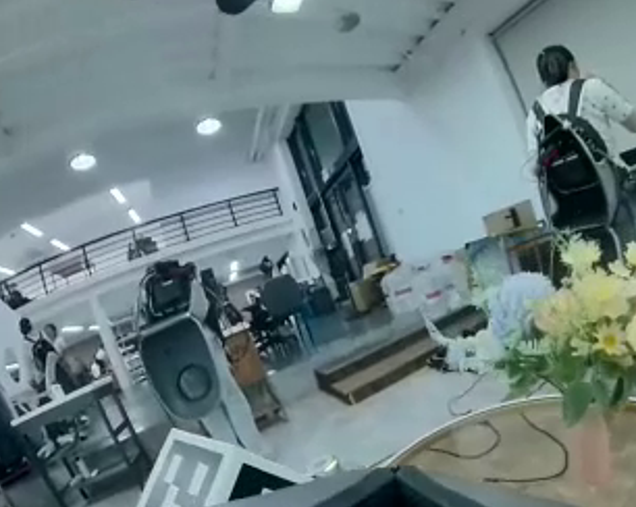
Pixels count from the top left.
**Say which is more distant from the camera: the spot at pixel [549, 246] or the spot at pixel [410, 171].**
The spot at pixel [410, 171].

**Say which is more distant from the camera: the spot at pixel [381, 61] or the spot at pixel [200, 79].**
The spot at pixel [381, 61].

**Say which is more distant from the camera: the spot at pixel [449, 102] or the spot at pixel [393, 429].**
The spot at pixel [449, 102].

**Estimate the real-world distance between the spot at pixel [393, 429] and the spot at pixel [449, 102]. (in metres)**
2.96 m.

**If you stretched a string from the spot at pixel [200, 79] straight to the spot at pixel [549, 246], how long would it be? (in metres)**
3.01 m.

